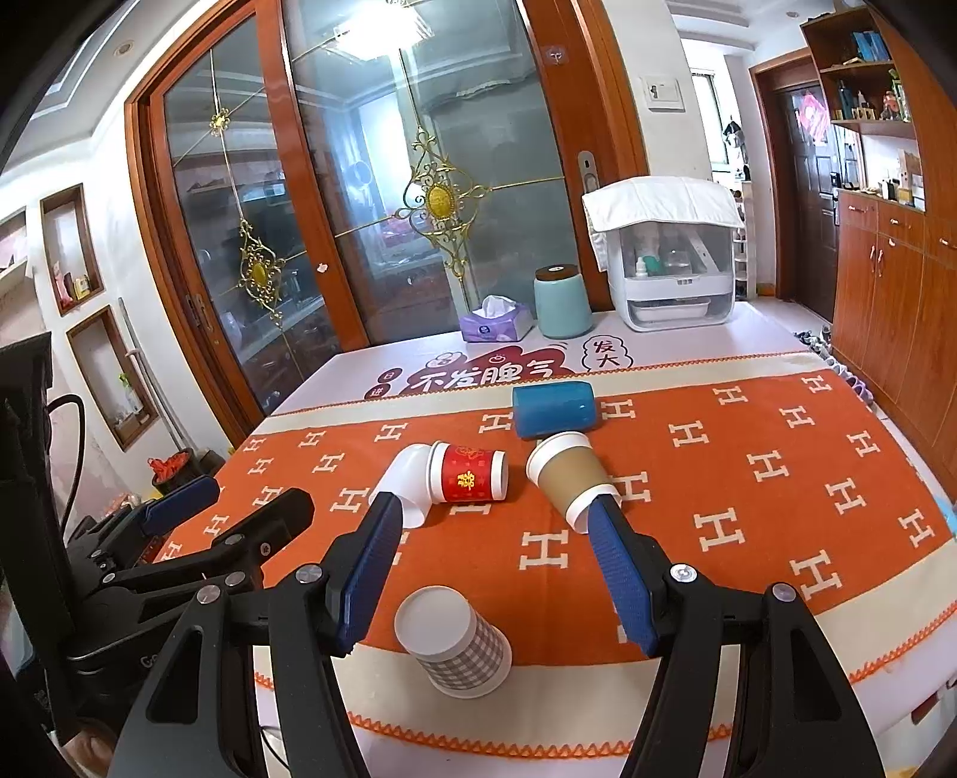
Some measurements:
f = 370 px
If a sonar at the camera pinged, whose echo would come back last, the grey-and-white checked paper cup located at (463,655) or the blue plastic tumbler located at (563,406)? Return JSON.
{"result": "the blue plastic tumbler"}
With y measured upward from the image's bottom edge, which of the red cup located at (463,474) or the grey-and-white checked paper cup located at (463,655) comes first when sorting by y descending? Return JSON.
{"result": "the red cup"}
